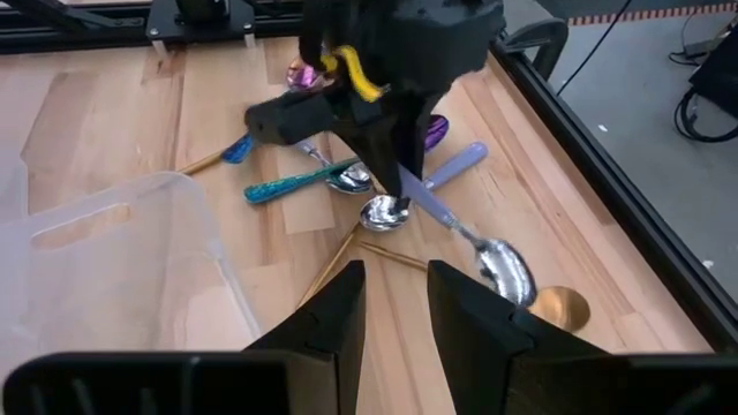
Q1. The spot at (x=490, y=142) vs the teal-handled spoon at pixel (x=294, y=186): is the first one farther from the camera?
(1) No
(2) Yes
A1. (2)

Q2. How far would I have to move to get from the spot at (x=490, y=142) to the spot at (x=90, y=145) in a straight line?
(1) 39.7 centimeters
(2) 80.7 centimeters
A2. (1)

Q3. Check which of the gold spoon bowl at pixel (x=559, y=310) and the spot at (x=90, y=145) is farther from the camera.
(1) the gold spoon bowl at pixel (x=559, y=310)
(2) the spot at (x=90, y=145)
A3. (2)

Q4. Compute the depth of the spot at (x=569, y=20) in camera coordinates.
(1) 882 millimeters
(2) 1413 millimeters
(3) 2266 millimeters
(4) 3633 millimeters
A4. (3)

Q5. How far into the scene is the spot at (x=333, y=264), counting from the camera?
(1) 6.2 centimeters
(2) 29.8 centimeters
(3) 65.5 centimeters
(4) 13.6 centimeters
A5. (2)

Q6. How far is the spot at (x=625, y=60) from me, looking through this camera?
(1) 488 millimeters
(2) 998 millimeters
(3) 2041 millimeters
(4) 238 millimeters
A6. (3)

